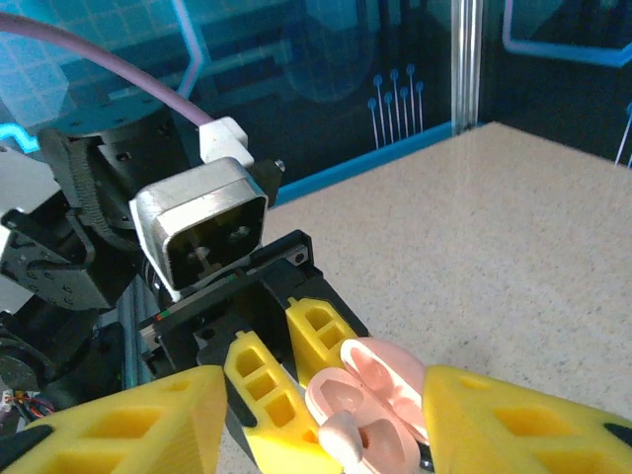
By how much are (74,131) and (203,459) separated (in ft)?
0.578

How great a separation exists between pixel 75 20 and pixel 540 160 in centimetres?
73.0

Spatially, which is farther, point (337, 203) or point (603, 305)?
point (337, 203)

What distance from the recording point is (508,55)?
704 mm

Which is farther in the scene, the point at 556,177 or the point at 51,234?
the point at 556,177

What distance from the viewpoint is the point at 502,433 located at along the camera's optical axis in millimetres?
60

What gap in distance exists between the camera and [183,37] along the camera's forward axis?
22.79 inches

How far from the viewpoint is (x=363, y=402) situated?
0.145m

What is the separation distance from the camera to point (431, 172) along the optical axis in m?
0.682

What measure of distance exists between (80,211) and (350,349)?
17.8cm

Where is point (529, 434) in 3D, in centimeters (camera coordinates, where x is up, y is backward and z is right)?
(-3.6, -7.1, 3.9)

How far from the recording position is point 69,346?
0.359 m

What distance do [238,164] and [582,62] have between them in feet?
2.192

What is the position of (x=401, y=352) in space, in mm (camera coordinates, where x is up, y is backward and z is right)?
(-41, -144, 31)

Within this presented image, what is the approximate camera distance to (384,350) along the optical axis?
0.143m

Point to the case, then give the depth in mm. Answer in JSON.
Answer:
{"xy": [394, 390], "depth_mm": 143}

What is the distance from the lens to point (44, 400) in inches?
15.22

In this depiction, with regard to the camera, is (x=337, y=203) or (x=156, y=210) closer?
(x=156, y=210)
